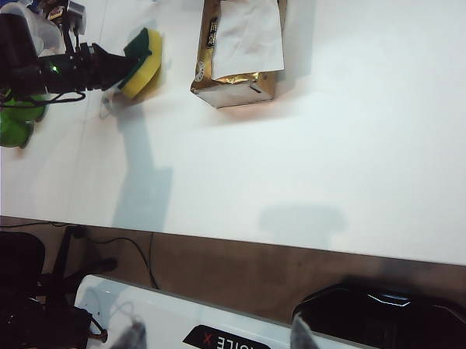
viewer distance to the tissue pack seen at (241, 88) ... 16.6 inches
